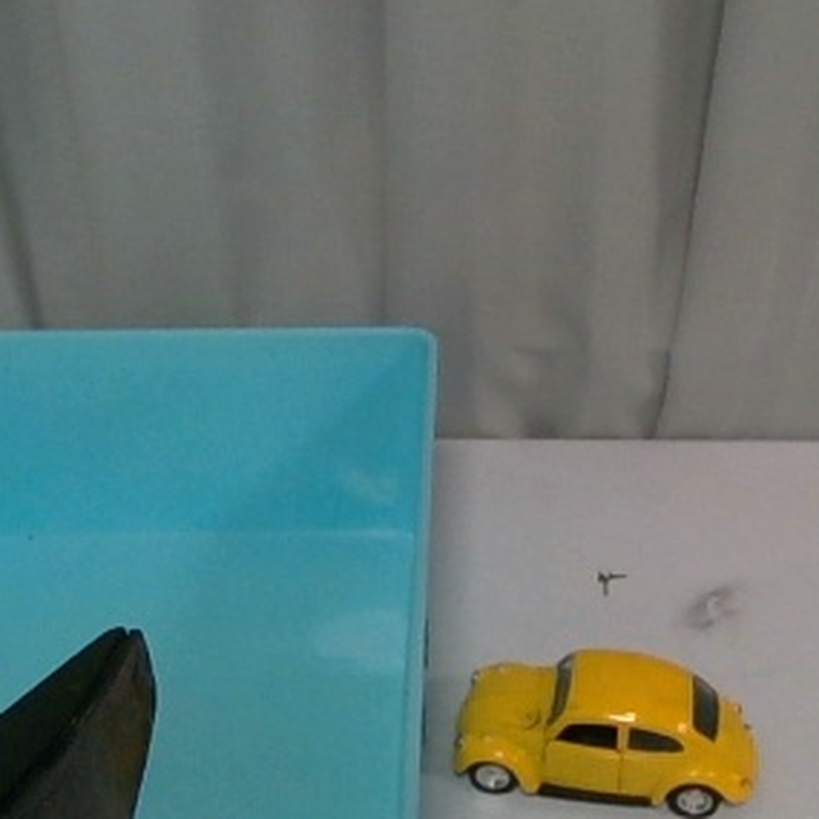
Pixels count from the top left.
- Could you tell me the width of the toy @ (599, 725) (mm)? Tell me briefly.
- Measured across, the toy @ (599, 725) comes to 51 millimetres.
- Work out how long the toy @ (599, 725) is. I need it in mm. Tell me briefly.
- Measured end to end, the toy @ (599, 725) is approximately 101 millimetres.
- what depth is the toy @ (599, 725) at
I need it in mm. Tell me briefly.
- The z-distance from the camera to the toy @ (599, 725) is 386 millimetres.
